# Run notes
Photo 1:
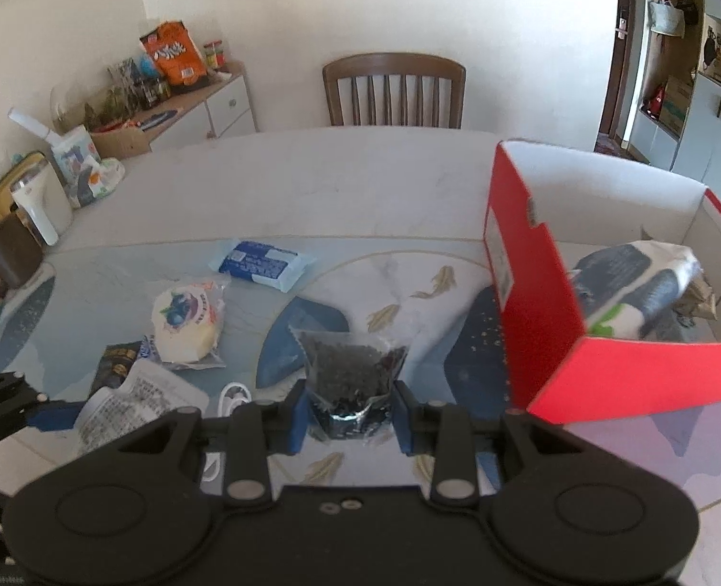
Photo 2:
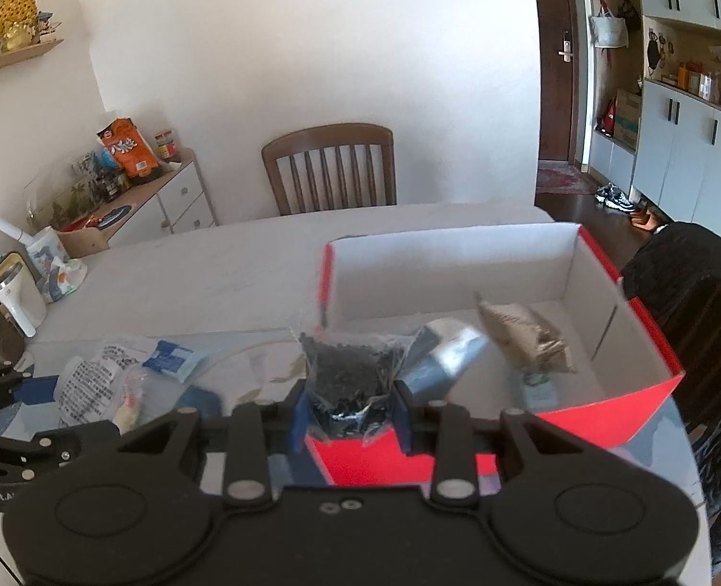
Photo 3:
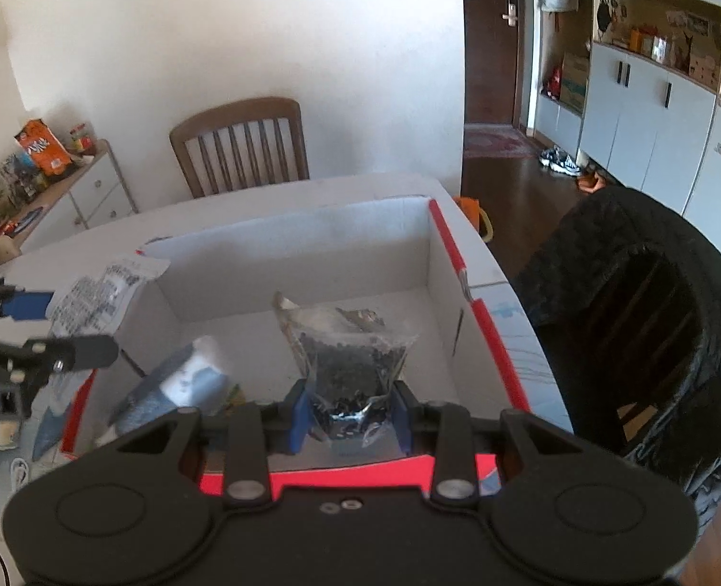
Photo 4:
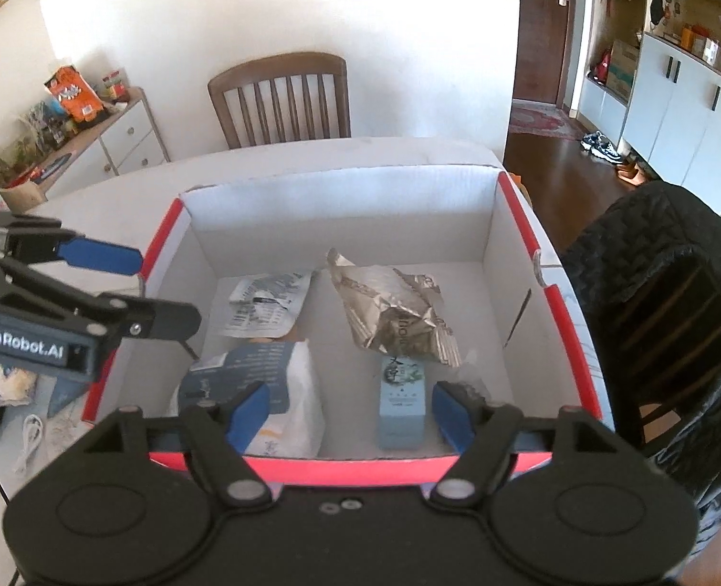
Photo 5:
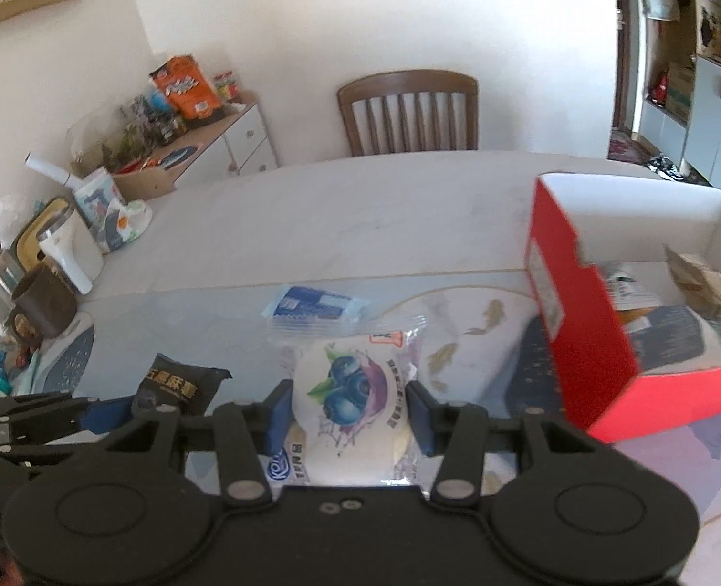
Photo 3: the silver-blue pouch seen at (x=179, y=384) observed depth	6.7 in
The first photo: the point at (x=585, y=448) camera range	2.4 in
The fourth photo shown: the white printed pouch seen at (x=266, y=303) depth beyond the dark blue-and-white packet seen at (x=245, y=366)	2.3 in
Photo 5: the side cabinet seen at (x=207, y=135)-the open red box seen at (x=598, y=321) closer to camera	the open red box
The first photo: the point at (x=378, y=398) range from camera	5.0 in
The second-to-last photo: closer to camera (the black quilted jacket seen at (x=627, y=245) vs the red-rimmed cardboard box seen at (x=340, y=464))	the red-rimmed cardboard box
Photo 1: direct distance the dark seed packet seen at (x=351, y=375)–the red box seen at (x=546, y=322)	4.8 in
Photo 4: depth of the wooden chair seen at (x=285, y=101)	41.0 in
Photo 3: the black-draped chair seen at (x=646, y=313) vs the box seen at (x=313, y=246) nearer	the box
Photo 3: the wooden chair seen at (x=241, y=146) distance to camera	43.2 in
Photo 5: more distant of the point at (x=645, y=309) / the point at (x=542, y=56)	the point at (x=542, y=56)
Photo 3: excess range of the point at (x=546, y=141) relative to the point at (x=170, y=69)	59.5 in
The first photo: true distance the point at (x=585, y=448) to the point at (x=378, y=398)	3.1 in
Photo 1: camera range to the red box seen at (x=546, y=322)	7.2 in
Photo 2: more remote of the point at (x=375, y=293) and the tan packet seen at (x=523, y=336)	the point at (x=375, y=293)
